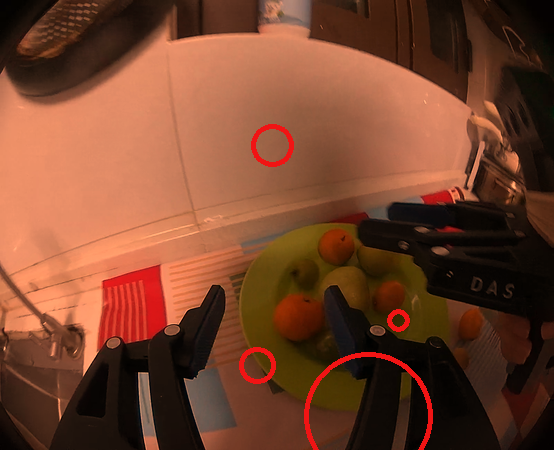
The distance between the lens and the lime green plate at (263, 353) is 5.8 inches.
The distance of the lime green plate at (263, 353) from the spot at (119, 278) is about 7.6 inches.
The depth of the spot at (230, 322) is 7.4 inches.
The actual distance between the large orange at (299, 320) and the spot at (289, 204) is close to 6.0 inches.
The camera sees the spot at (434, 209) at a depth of 4.9 inches.
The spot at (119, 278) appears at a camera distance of 8.1 inches.
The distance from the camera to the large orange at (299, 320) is 6.0 inches.
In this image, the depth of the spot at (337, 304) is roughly 3.8 inches.
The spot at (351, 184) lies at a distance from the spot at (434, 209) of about 6.8 inches.
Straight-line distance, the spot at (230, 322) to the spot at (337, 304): 4.9 inches.
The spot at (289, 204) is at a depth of 10.4 inches.
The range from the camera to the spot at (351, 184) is 11.4 inches.
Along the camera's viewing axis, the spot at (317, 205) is 10.6 inches out.
